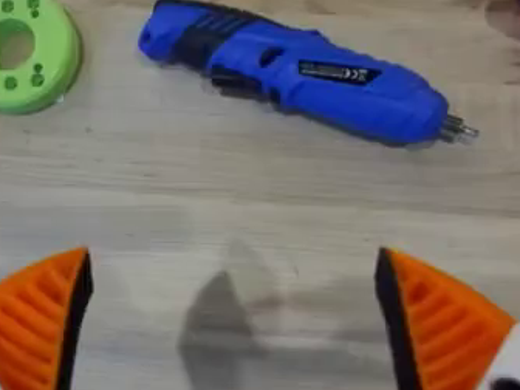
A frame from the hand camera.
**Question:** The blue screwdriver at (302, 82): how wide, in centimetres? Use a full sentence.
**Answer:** The real width of the blue screwdriver at (302, 82) is roughly 5.4 cm.

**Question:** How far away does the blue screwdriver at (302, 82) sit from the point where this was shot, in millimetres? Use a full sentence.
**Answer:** The distance from the camera to the blue screwdriver at (302, 82) is 355 mm.

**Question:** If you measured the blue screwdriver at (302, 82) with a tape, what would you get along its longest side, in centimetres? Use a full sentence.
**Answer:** End to end, the blue screwdriver at (302, 82) spans about 21.9 cm.

